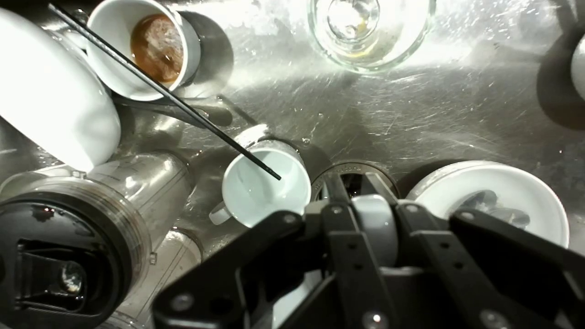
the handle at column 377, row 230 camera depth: 12.8 centimeters
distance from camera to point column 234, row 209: 33.5 centimeters
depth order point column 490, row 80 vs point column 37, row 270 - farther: Point column 490, row 80
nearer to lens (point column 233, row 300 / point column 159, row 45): Point column 233, row 300
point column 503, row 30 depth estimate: 33.8 centimeters
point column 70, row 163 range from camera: 34.8 centimeters
